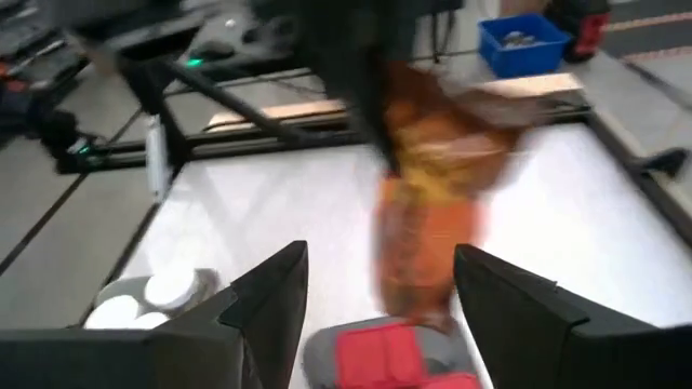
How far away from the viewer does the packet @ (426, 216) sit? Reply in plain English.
That's 13 centimeters.

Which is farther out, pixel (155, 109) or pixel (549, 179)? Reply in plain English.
That's pixel (155, 109).

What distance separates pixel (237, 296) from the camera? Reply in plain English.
7 centimeters or so.

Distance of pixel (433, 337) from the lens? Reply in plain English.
I'd estimate 28 centimeters.

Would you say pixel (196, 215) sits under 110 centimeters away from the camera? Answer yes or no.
Yes.

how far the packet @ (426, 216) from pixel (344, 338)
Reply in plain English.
They're about 19 centimeters apart.

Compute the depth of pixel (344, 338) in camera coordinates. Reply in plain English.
Somewhere near 28 centimeters.

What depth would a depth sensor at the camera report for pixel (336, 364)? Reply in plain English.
Maybe 28 centimeters.

